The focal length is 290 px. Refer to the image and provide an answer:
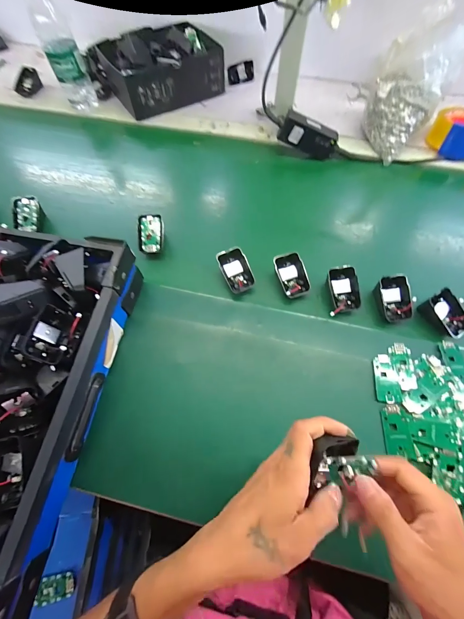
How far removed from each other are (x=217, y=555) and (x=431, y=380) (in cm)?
35.0

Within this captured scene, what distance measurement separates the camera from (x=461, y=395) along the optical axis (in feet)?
1.256

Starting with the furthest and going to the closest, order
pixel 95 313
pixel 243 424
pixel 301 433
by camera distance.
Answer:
pixel 243 424 > pixel 95 313 > pixel 301 433

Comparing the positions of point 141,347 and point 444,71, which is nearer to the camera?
point 141,347

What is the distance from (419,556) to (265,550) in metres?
0.118

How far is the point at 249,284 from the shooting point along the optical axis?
465 mm

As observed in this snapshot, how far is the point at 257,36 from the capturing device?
687mm

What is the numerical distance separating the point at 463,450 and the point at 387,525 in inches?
7.97

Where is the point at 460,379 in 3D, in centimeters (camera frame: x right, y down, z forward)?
(31.9, 9.7, 40.0)

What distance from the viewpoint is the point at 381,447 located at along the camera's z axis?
375mm

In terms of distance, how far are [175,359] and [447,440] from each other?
36.8 cm

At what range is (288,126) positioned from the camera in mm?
562

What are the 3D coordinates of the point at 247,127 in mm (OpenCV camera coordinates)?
(36, -415, 652)

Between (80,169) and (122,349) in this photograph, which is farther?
(80,169)

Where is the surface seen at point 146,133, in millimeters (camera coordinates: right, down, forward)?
(-195, -400, 650)

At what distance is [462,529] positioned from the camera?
22.6cm

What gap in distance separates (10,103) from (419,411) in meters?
1.063

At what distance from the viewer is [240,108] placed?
0.689m

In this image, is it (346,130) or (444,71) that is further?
(346,130)

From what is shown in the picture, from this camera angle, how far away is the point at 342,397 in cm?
40.7

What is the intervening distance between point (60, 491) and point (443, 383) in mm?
506

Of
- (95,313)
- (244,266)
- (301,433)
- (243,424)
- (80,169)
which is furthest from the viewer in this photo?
(80,169)

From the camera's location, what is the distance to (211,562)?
213mm
